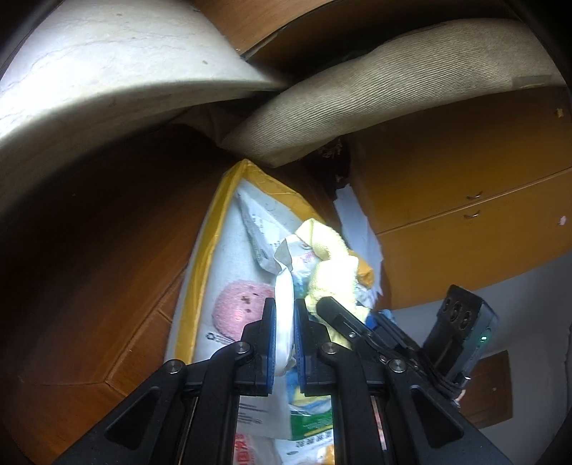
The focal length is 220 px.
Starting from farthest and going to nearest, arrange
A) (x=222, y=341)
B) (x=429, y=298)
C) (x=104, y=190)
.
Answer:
(x=429, y=298)
(x=222, y=341)
(x=104, y=190)

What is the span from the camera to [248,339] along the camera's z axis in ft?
0.291

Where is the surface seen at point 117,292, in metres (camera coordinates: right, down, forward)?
(-0.099, 0.027, 0.103)

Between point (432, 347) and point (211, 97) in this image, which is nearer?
point (211, 97)

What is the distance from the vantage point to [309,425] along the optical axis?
0.143 m

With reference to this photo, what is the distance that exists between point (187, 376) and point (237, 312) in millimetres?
78

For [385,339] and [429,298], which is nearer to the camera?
[385,339]

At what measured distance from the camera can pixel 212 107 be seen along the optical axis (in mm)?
178

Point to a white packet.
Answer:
[284, 286]

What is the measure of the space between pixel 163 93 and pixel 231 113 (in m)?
0.141

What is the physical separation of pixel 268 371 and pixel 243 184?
170 millimetres

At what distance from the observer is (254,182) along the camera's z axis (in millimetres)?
204

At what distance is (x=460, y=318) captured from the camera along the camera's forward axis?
143 mm

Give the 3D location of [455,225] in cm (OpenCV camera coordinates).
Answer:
(59.7, -7.3, 58.0)

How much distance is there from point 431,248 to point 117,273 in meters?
0.854

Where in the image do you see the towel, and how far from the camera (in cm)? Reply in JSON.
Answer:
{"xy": [333, 265], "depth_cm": 19.4}

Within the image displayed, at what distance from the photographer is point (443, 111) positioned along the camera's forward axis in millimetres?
400

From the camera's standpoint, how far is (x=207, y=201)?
182 mm

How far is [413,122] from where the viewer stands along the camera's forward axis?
0.460 metres
